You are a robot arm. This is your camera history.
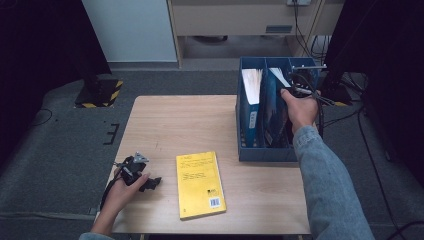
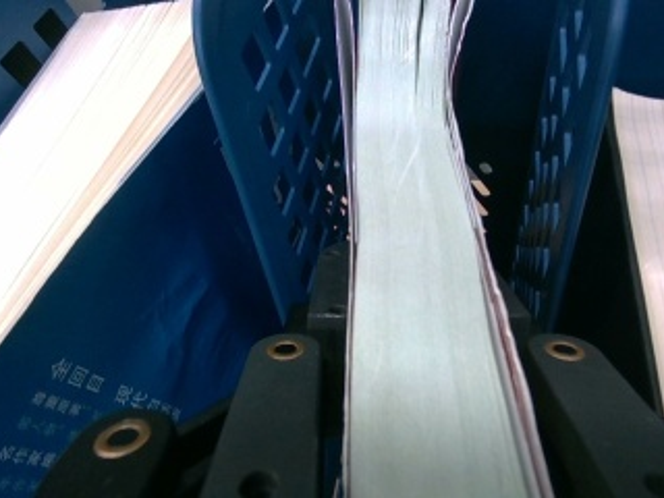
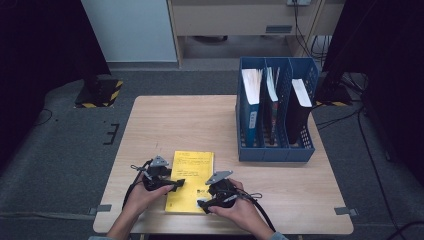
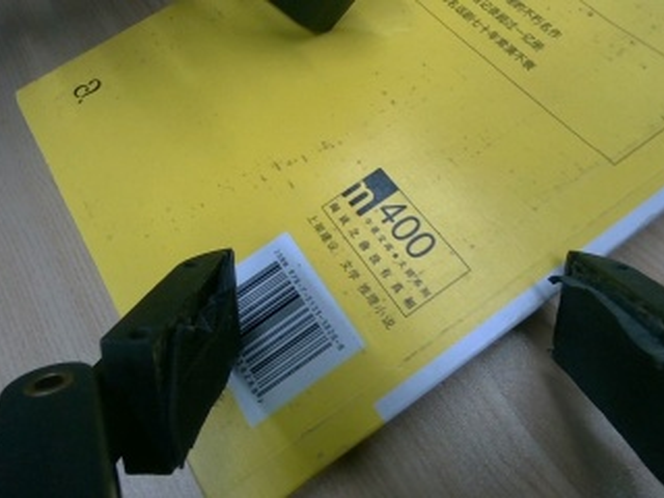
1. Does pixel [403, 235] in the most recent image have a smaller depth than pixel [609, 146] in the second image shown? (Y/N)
Y
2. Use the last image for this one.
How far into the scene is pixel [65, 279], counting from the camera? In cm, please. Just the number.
14.0
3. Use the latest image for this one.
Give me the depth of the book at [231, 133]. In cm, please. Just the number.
12.0
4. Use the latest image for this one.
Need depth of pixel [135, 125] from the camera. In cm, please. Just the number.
13.5
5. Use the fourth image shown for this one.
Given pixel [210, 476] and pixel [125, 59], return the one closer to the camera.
pixel [210, 476]
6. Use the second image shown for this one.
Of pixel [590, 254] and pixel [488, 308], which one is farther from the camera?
pixel [590, 254]
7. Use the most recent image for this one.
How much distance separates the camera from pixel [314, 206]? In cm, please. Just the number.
10.0
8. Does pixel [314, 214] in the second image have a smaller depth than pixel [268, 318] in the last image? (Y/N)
N
